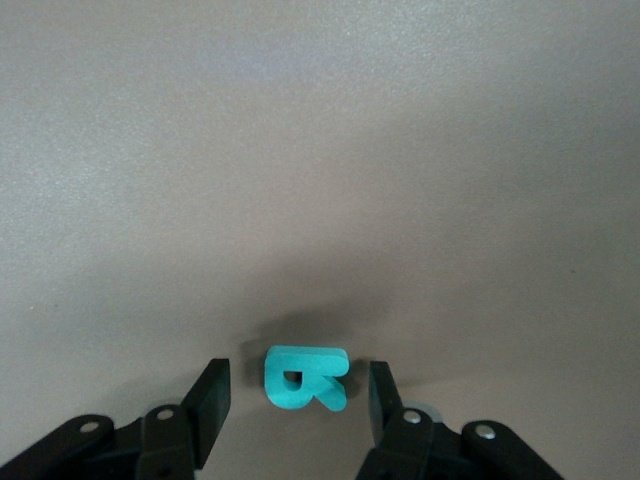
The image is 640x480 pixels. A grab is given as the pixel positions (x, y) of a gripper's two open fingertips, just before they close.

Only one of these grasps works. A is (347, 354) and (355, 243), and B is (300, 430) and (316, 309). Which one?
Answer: B

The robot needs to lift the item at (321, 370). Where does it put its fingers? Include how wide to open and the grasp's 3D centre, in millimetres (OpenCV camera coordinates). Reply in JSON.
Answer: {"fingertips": [[303, 421], [309, 320]], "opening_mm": 47, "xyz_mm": [-7, 53, 160]}

